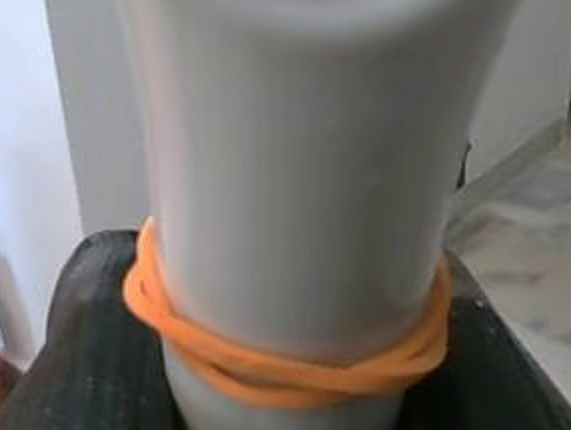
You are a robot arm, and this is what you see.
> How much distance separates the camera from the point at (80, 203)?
999 mm
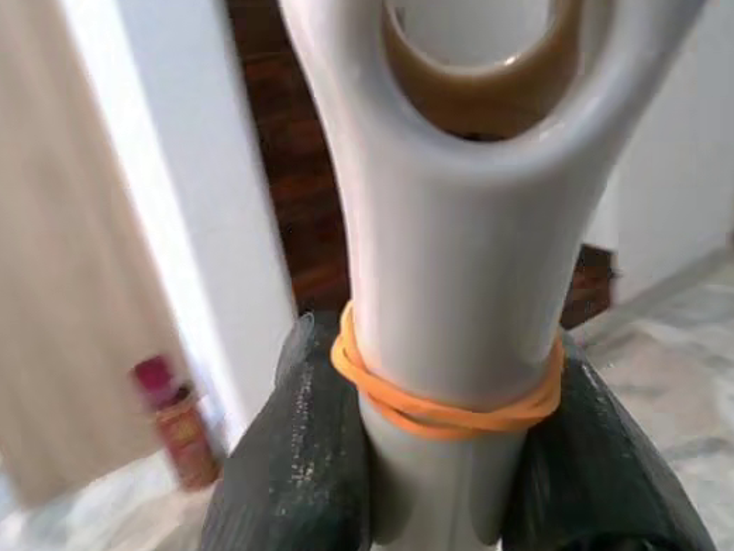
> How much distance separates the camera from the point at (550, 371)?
61 mm
